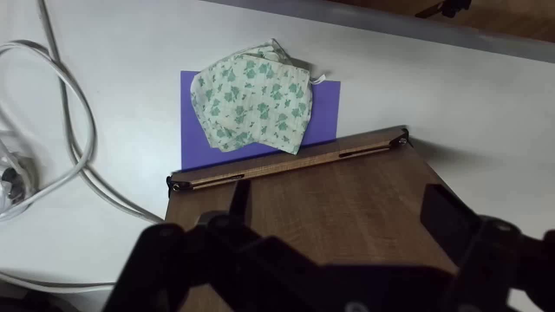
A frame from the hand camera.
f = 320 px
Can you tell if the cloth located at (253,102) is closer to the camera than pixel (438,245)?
no

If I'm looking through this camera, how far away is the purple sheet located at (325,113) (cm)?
approx. 53.5 cm

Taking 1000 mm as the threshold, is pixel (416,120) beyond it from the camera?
no

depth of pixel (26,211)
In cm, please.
approx. 52.8 cm

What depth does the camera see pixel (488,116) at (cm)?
approx. 56.7 cm

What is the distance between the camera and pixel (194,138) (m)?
approx. 0.525 m

